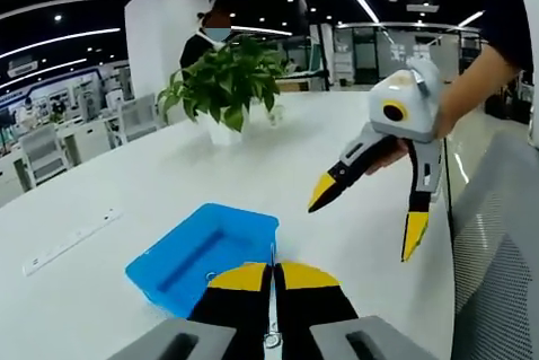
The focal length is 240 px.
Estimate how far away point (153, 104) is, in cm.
258.5
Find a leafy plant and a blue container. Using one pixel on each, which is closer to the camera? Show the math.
Leafy plant: at (237, 75), depth: about 61.6 cm
Blue container: at (219, 238), depth: about 33.6 cm
Comparison: 33.6 < 61.6
Closer to the camera: blue container
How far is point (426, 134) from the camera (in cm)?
20.7
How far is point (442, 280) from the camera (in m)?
0.20
